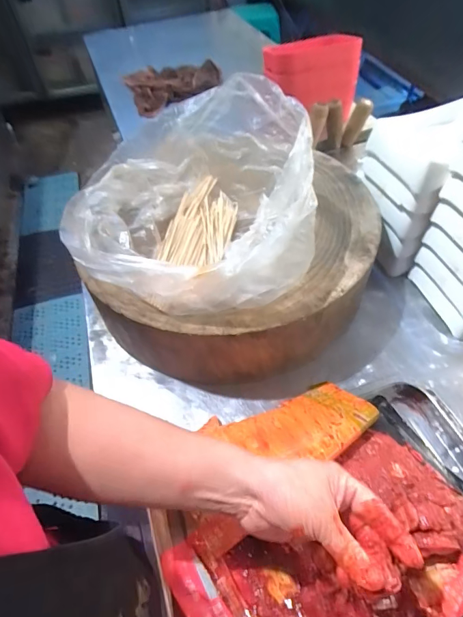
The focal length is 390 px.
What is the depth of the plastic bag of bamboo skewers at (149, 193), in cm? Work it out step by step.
Opposite edges: (63, 212), (316, 212)
Physical size ~ 29.7 cm
Size in pixels = 316 - 63 = 253 px
Depth = focal length * physical size / size in pixels = 390 * 29.7 / 253 = 45.8 cm
